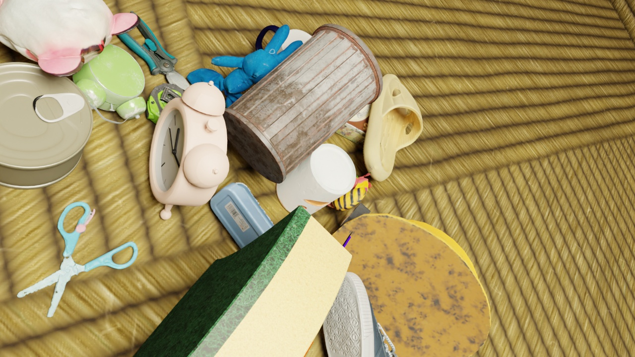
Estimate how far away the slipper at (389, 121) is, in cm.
83.3
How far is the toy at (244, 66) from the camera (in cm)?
67.2
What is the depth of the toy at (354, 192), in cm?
73.4
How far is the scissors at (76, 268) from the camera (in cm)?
53.3
